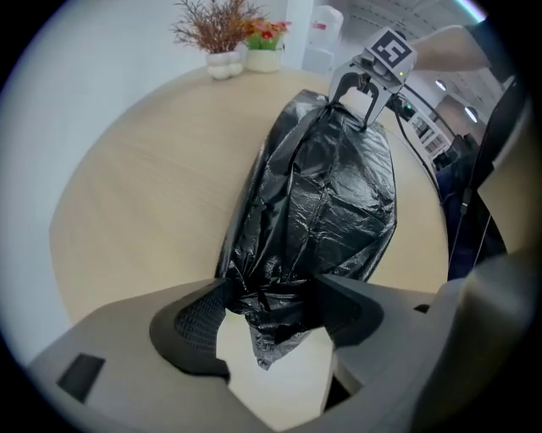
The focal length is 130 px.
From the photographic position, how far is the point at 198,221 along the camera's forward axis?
13.2 centimetres

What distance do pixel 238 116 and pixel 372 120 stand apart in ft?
0.863

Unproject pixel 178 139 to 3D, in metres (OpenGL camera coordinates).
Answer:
(-0.150, 0.128, -0.172)

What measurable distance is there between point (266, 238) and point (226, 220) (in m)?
0.054

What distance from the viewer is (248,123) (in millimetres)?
188

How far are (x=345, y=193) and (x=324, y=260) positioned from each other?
7.3cm

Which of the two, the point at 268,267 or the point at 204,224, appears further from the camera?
the point at 204,224

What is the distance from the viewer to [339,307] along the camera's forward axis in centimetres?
5.7

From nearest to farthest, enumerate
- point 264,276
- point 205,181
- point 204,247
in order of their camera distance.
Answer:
point 264,276, point 204,247, point 205,181

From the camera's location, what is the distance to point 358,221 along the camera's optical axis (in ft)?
0.381

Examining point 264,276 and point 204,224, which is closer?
point 264,276

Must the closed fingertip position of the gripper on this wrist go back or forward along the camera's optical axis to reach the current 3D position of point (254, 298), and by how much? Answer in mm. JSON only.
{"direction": "back", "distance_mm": 22}

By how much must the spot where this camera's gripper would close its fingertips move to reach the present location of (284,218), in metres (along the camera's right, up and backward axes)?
(0.007, 0.051, 0.000)

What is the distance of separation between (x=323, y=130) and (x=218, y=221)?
0.573ft

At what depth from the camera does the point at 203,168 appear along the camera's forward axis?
0.154m

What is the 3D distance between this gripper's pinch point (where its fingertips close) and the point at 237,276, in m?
0.035

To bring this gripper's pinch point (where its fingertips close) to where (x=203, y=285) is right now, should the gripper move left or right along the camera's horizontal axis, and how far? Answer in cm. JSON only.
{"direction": "left", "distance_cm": 4.8}

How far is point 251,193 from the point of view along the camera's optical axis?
114mm

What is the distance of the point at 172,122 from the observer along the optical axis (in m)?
0.189

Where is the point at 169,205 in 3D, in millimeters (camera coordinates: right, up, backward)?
(-120, 12, -135)

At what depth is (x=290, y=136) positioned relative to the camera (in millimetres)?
134

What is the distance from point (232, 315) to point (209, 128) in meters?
0.267

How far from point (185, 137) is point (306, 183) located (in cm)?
20.8

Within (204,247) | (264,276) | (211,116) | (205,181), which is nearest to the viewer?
(264,276)

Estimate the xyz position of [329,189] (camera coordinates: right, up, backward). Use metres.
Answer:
(0.064, 0.027, -0.122)

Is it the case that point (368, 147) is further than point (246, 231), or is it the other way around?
point (368, 147)

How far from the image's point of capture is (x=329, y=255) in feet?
0.349
